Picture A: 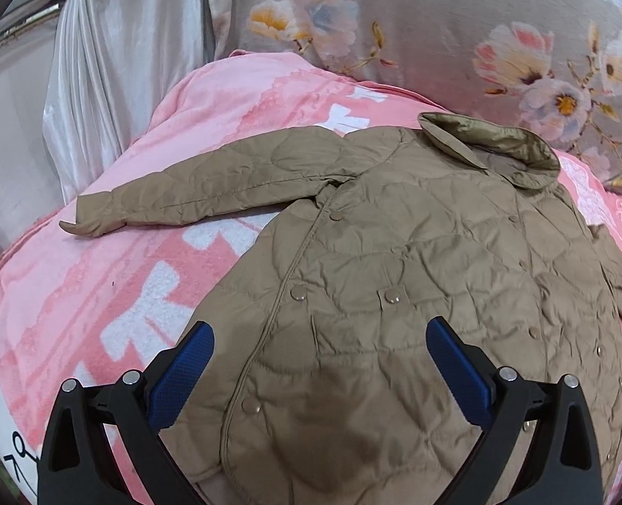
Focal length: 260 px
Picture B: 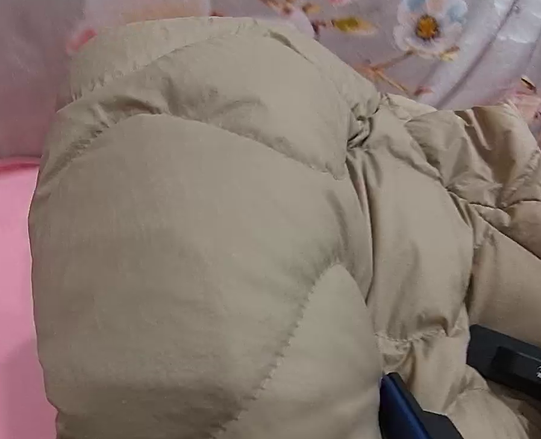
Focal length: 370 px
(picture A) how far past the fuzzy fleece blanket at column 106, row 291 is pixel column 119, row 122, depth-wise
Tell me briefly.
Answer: About 167 mm.
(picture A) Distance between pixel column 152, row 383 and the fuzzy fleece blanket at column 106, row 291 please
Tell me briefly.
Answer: The distance is about 250 mm.
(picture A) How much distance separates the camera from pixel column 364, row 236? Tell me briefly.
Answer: Maybe 248 mm.
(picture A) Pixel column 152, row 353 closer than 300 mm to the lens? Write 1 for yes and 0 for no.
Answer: 1
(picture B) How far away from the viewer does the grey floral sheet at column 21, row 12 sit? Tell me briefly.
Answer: Depth: 321 mm.
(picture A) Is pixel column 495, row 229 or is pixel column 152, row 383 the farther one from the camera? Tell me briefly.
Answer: Pixel column 495, row 229 is further away.
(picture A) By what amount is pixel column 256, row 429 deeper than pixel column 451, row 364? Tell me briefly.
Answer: It's 59 mm farther away.
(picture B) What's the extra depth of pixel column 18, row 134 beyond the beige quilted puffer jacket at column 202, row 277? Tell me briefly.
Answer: Pixel column 18, row 134 sits 373 mm further back.
